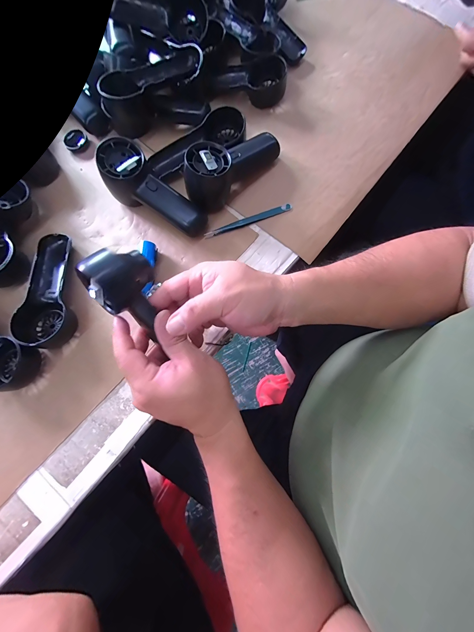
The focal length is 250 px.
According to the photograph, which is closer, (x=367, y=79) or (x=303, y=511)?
(x=303, y=511)

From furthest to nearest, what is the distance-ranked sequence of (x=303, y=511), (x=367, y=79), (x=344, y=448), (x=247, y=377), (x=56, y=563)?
1. (x=247, y=377)
2. (x=367, y=79)
3. (x=56, y=563)
4. (x=303, y=511)
5. (x=344, y=448)

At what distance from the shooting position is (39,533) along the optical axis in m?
0.27

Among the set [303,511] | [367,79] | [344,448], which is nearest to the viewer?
[344,448]

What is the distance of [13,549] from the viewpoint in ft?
0.88

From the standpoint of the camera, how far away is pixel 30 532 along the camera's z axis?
272 mm

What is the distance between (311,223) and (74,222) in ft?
1.11

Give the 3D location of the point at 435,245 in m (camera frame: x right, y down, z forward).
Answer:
(0.209, -0.075, 0.261)

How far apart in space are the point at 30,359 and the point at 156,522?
39.9 centimetres

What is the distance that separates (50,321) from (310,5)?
2.220ft

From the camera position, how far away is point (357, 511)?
203 millimetres

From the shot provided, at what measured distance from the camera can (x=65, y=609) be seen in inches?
8.62

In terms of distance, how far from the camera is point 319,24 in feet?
1.40

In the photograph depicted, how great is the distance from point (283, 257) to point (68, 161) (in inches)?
13.96

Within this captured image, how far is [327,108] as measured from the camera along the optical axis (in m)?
0.39

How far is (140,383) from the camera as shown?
21.8cm

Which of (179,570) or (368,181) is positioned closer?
(368,181)

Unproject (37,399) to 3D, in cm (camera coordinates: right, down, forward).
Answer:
(-24.3, 10.2, 30.2)

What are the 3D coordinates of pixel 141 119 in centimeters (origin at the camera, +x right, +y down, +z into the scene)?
(-13.9, -28.7, 36.0)

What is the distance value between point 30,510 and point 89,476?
0.229 feet

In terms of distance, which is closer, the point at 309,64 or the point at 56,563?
the point at 56,563

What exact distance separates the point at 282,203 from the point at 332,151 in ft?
0.38

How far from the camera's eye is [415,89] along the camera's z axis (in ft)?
1.31
